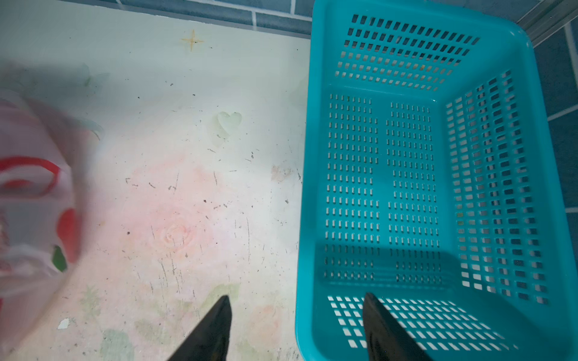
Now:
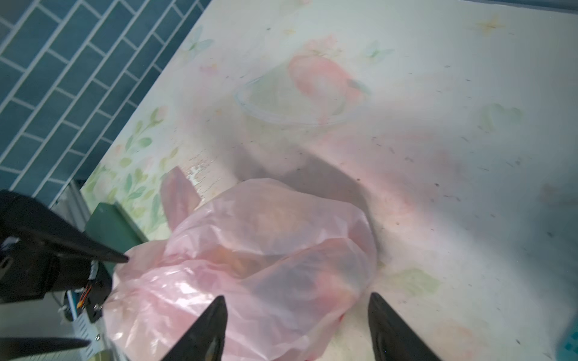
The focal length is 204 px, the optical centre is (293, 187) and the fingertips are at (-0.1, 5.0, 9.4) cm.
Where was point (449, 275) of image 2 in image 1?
[243, 273]
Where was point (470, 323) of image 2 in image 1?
[268, 301]
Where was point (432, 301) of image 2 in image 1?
[240, 303]
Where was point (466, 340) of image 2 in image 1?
[271, 314]
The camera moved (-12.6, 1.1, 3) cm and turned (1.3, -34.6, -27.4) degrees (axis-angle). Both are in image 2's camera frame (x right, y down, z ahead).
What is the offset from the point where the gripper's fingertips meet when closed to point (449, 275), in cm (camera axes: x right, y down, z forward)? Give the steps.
In image 1: (243, 273)
Lens distortion: small
Corrected for the turn = (243, 273) rotated by (-1.3, 34.6, 27.4) degrees = (329, 274)
Disparity in x = 329 - 449 = -120 px
Pixels from centre = 329 - 293 = 36 px
Depth = (focal length * move right - pixels from centre * move ahead) / disparity = (204 * (-12.6) - 36 * 3) / (-120) = (-2570.4 - 108) / (-120) = -2678.4 / (-120) = 22.3 cm
Right of the camera ≈ 17.1 cm
Down from the camera ≈ 9.0 cm
From the fingertips = (right, down, depth) - fingertips = (17.1, 9.0, 22.3) - (-0.1, 5.0, 9.4) = (17.2, 4.0, 12.9) cm
Would the fingertips close on that exact spot? no
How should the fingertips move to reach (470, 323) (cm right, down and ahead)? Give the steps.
In image 1: (268, 301)
Lens distortion: small
Corrected for the turn = (268, 301) rotated by (-1.3, 34.6, 27.4) degrees = (337, 315)
Disparity in x = 337 - 470 = -133 px
Pixels from centre = 337 - 293 = 44 px
Depth = (focal length * move right - pixels from centre * move ahead) / disparity = (204 * (-12.6) - 44 * 3) / (-133) = (-2570.4 - 132) / (-133) = -2702.4 / (-133) = 20.3 cm
Right of the camera ≈ 17.7 cm
Down from the camera ≈ 12.7 cm
From the fingertips = (right, down, depth) - fingertips = (17.7, 12.7, 20.3) - (-0.1, 5.0, 9.4) = (17.8, 7.7, 10.9) cm
Would the fingertips close on that exact spot? no
